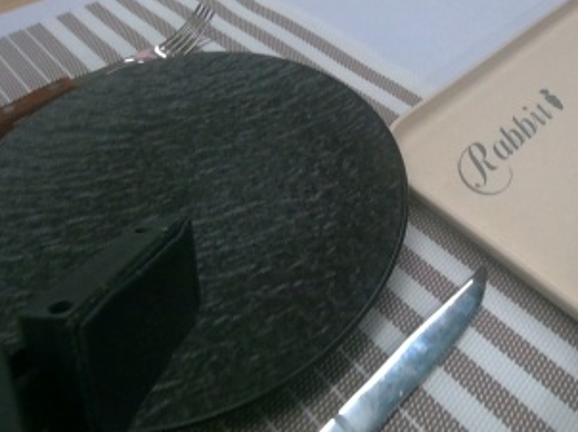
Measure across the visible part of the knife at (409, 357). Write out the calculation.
True size ≈ 1.6 cm
Opposite edges: (398, 346), (429, 375)
Apparent size = sqrt((429 - 398)^2 + (375 - 346)^2) = 42 px
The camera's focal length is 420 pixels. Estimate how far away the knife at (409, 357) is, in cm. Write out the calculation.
Distance = focal length * true size / apparent size = 420 * 1.6 / 42 = 16.0 cm
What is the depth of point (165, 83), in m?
0.245
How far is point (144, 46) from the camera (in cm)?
29.8
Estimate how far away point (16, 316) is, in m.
0.161
